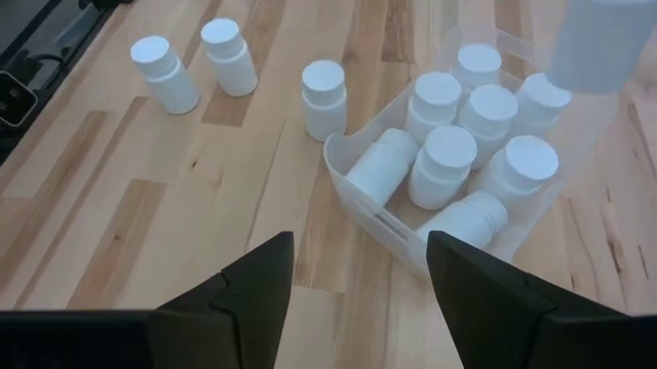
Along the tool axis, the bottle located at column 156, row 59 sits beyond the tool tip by 222 millimetres.
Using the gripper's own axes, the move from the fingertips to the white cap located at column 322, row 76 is 17 millimetres left, 44 millimetres up and 197 millimetres forward.
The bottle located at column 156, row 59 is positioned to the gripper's left.
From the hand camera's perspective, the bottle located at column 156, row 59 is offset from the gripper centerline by 58 millimetres up.
